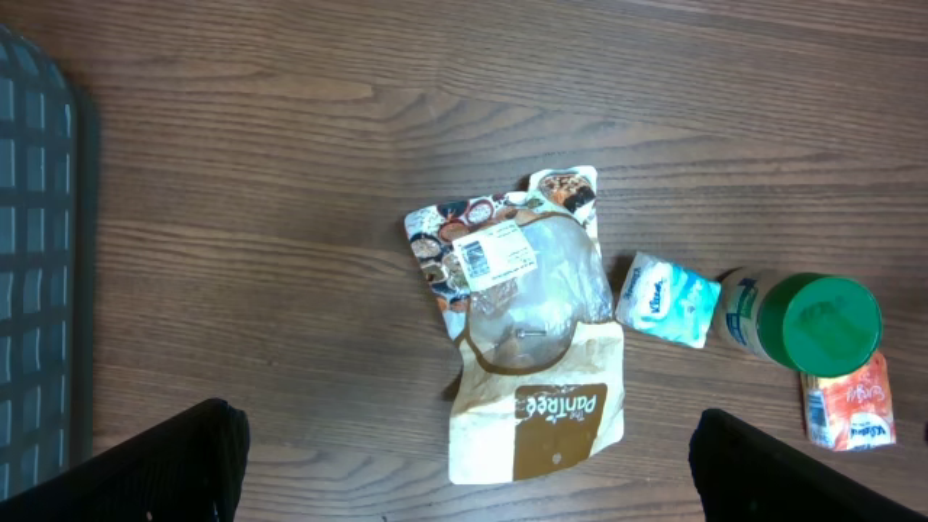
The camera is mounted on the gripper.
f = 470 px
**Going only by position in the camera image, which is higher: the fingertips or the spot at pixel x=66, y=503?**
the fingertips

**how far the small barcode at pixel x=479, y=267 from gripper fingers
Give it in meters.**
0.222 m

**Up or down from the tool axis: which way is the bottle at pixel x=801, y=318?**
down

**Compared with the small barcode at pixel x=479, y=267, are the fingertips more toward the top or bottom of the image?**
bottom

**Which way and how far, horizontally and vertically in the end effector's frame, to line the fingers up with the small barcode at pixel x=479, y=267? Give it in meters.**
right 0.009 m, down 0.070 m

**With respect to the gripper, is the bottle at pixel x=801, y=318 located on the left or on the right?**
right

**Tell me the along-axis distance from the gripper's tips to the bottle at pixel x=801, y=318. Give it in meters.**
0.178 m

